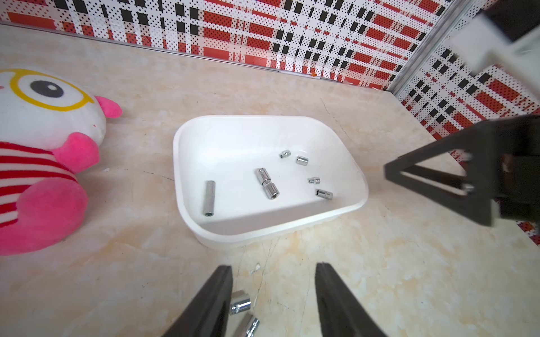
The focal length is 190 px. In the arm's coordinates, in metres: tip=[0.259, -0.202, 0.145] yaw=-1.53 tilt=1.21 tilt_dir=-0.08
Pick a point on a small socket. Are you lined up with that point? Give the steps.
Small socket: pixel (302, 160)
Where the gripper would land, going straight down: (235, 308)
Gap right in the image ≈ 0.095 m
Gap up in the image ≈ 0.207 m
Image right, in the arm's axes = (cos(yaw), sin(yaw)) = (cos(-1.53), sin(-1.53)) = (0.041, -0.999)
Image up, in the arm's axes = (-sin(yaw), cos(yaw)) = (0.999, 0.041)
Move = gap right × image right + gap up × image up = 0.095 × (0.041, -0.999) + 0.207 × (0.999, 0.041) = (0.211, -0.086) m
New position = tip + move = (0.259, -0.202) + (0.211, -0.086) = (0.470, -0.288) m
Length of the move = √(0.211² + (-0.086)²) = 0.228 m
Lined up (within 0.02 m)? 0.228 ≥ 0.02, so no
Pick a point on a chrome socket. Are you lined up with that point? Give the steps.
Chrome socket: pixel (270, 190)
Where the gripper would land, going straight down: (235, 308)
Gap right in the image ≈ 0.037 m
Gap up in the image ≈ 0.141 m
Image right, in the arm's axes = (cos(yaw), sin(yaw)) = (cos(-1.53), sin(-1.53)) = (0.041, -0.999)
Image up, in the arm's axes = (-sin(yaw), cos(yaw)) = (0.999, 0.041)
Move = gap right × image right + gap up × image up = 0.037 × (0.041, -0.999) + 0.141 × (0.999, 0.041) = (0.142, -0.031) m
New position = tip + move = (0.259, -0.202) + (0.142, -0.031) = (0.401, -0.233) m
Length of the move = √(0.142² + (-0.031)²) = 0.145 m
Lined up (within 0.02 m)? 0.145 ≥ 0.02, so no
